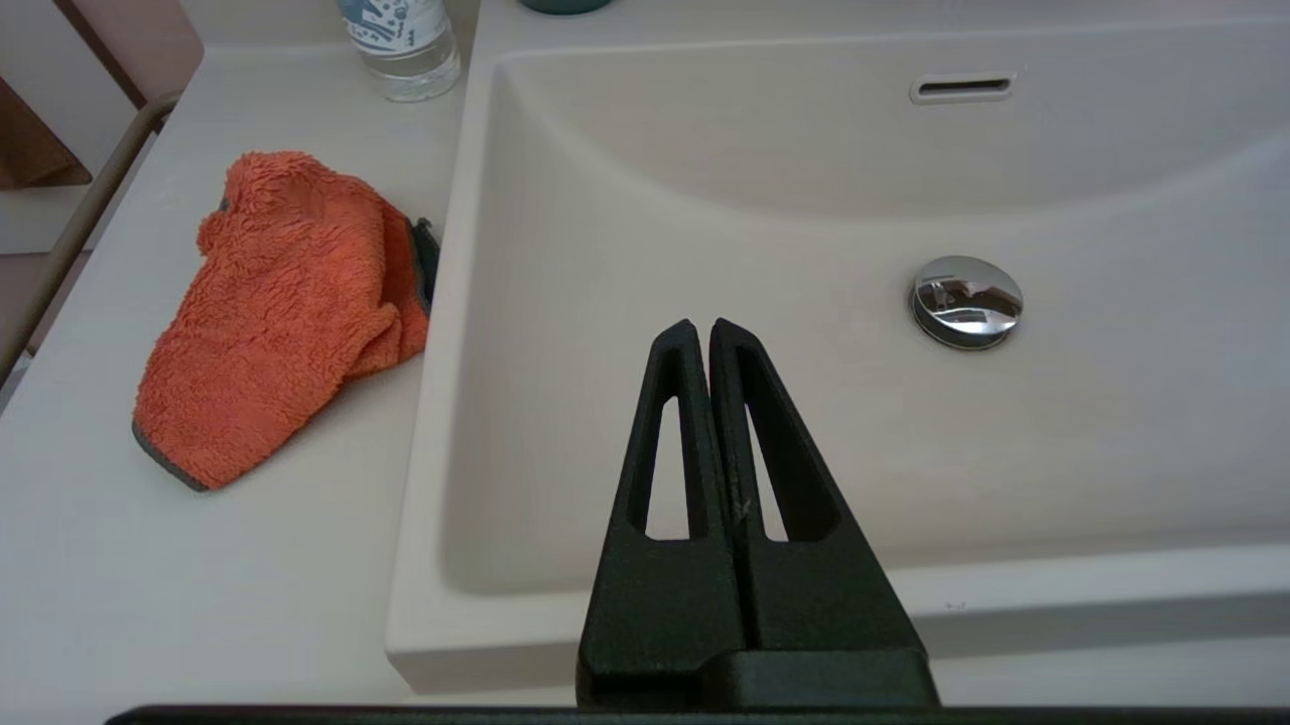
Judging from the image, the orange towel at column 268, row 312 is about 15.7 cm long.
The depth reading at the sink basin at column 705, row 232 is 45.8 cm.
